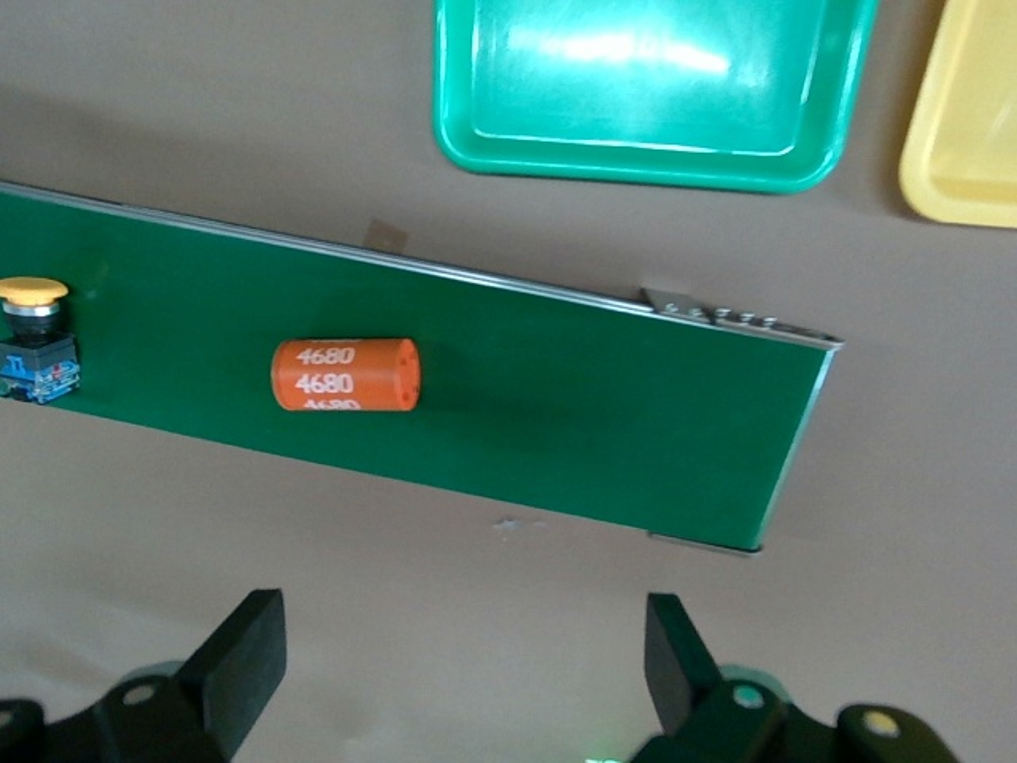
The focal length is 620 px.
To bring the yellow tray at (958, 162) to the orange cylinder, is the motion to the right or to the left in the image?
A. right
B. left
B
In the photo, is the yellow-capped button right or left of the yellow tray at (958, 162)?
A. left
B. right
A
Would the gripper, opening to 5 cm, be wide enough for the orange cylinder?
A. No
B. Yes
B
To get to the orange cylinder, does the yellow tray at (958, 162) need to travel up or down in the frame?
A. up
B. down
B
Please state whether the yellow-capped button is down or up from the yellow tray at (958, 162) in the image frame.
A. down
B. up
A
